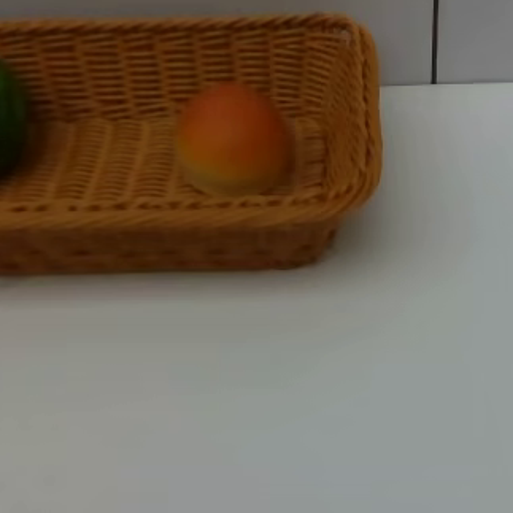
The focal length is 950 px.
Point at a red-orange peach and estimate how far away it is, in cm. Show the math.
Pixel: (235, 146)
Endpoints: (177, 138), (291, 138)
Apparent size = 291 − 177 = 114 px
Physical size ≈ 6.6 cm
Distance from the camera = focal length × physical size ÷ apparent size = 950 × 6.6 ÷ 114 = 55.0 cm
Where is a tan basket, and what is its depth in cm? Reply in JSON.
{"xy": [70, 191], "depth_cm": 58.1}
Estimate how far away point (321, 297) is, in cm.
52.8
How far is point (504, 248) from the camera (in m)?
0.551
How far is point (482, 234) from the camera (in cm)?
56.1
